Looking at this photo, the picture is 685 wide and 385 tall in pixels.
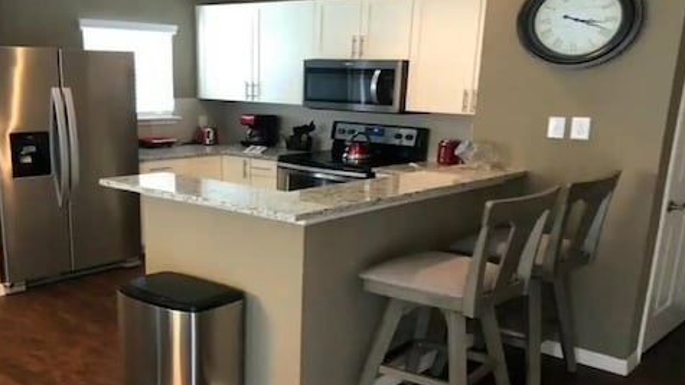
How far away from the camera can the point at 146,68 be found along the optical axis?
5377 millimetres

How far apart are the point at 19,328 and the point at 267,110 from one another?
290 centimetres

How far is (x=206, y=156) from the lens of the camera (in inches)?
206

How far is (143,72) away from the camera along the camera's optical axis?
5371 mm

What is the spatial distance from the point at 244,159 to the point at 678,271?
3.19 meters

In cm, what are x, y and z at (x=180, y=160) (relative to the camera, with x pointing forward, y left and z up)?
(505, 130, 25)

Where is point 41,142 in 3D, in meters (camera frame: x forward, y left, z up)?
(4.16, 2.01, 0.34)

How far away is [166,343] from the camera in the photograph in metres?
2.50

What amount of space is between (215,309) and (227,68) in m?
3.39

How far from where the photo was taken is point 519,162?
3552 mm

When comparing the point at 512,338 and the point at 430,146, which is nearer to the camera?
the point at 512,338

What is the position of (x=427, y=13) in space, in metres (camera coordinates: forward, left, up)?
(4.34, -0.57, 1.20)

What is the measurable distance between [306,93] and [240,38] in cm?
89

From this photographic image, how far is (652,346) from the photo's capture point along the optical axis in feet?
12.3

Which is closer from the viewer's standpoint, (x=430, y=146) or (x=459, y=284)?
(x=459, y=284)

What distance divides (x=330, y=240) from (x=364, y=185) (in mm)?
371

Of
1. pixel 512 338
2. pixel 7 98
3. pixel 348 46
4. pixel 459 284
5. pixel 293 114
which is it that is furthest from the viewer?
pixel 293 114

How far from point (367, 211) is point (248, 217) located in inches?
19.1

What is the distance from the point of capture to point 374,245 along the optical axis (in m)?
2.81

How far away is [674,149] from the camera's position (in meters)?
3.27

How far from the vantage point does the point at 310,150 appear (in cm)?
540

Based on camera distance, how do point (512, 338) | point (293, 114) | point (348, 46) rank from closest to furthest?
point (512, 338) < point (348, 46) < point (293, 114)

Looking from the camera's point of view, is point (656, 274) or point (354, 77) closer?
point (656, 274)
